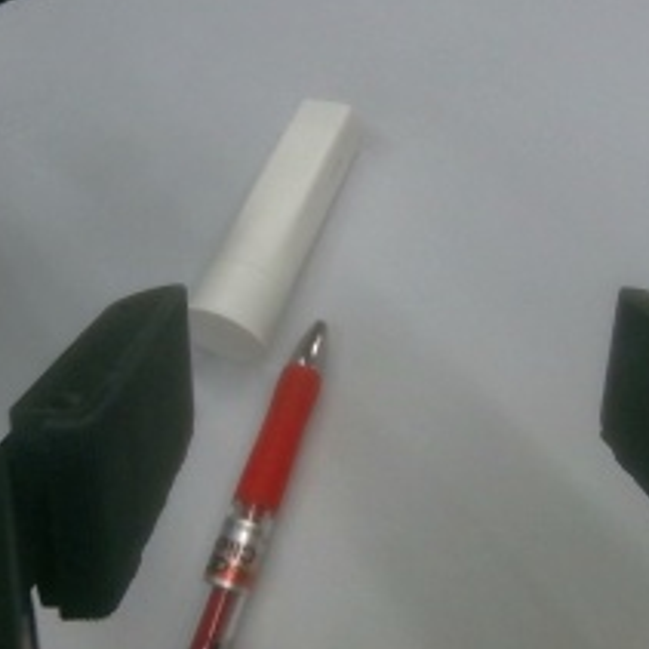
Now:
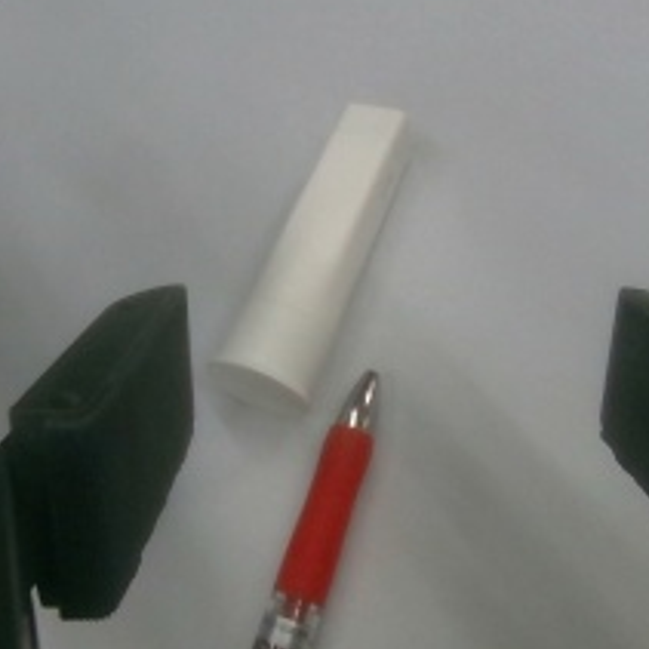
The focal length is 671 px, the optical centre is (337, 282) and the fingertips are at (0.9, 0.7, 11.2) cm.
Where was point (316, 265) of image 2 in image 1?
[274, 232]
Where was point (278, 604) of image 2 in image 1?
[236, 509]
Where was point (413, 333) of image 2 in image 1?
[360, 291]
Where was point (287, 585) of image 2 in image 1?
[244, 495]
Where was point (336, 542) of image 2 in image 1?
[288, 460]
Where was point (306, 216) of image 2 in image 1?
[263, 194]
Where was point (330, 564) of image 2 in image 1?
[283, 478]
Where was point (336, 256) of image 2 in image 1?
[292, 226]
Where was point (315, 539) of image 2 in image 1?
[269, 457]
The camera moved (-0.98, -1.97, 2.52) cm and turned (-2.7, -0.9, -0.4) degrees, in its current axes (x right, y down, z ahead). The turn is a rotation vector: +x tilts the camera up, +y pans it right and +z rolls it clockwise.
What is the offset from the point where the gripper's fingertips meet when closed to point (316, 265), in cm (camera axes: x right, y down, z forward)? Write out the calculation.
Same point in image 1: (274, 232)
Lens distortion: small
Corrected for the turn = (274, 232) rotated by (2.7, 0.9, 0.4) degrees = (285, 200)
Disparity in y = 200 - 265 = -65 px
Pixels from centre = 200 - 282 = -82 px
Depth = (focal length × move down - pixels from centre × move ahead) / disparity = (671 × (-1.97) - (-82) × 2.52) / (-65) = (-1321.87 - (-206.64)) / (-65) = -1115.23 / (-65) = 17.2 cm
Right of the camera = (x - centre x) × depth / focal length = (316 - 337) × 17.2 / 671 = -0.5 cm
Down from the camera = (y - centre y) × depth / focal length = (265 - 282) × 17.2 / 671 = -0.4 cm
Offset = (right, down, depth) - fingertips = (-0.5, -0.4, 17.2) - (0.9, 0.7, 11.2) = (-1.4, -1.1, 6.0) cm
Between the fingers? no
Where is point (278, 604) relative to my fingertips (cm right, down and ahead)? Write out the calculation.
Same point in image 1: (236, 509)
Lens distortion: small
Corrected for the turn = (236, 509) rotated by (2.7, 0.9, 0.4) degrees = (247, 473)
Disparity in y = 473 - 604 = -131 px
Pixels from centre = 473 - 282 = 191 px
Depth = (focal length × move down - pixels from centre × move ahead) / disparity = (671 × (-1.97) - 191 × 2.52) / (-131) = (-1321.87 - 481.32) / (-131) = -1803.19 / (-131) = 13.8 cm
Right of the camera = (x - centre x) × depth / focal length = (278 - 337) × 13.8 / 671 = -1.2 cm
Down from the camera = (y - centre y) × depth / focal length = (604 - 282) × 13.8 / 671 = 6.6 cm
Offset = (right, down, depth) - fingertips = (-1.2, 6.6, 13.8) - (0.9, 0.7, 11.2) = (-2.1, 5.9, 2.6) cm
Between the fingers? no
